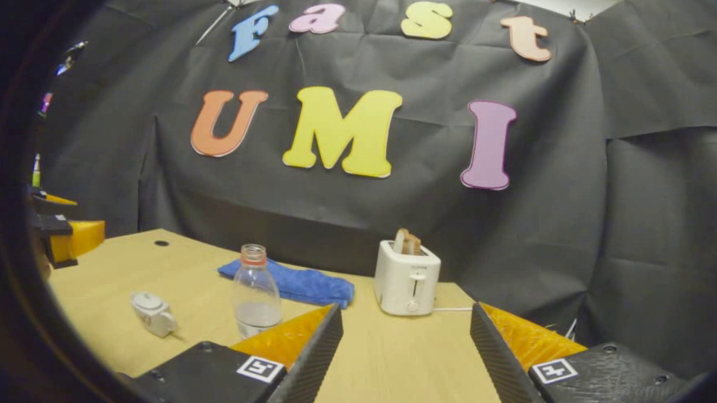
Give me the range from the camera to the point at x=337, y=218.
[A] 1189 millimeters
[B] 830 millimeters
[B] 830 millimeters
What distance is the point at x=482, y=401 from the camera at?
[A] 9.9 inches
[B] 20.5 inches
[A] 9.9 inches
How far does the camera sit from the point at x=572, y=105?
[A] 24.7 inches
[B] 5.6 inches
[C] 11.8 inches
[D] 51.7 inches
[A] 24.7 inches
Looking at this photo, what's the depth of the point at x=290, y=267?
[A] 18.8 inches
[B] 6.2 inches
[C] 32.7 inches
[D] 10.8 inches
[C] 32.7 inches
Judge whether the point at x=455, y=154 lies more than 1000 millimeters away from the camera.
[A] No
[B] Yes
[A] No
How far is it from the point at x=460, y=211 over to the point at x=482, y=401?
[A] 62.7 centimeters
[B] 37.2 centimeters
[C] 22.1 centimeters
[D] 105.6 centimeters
[A] 62.7 centimeters
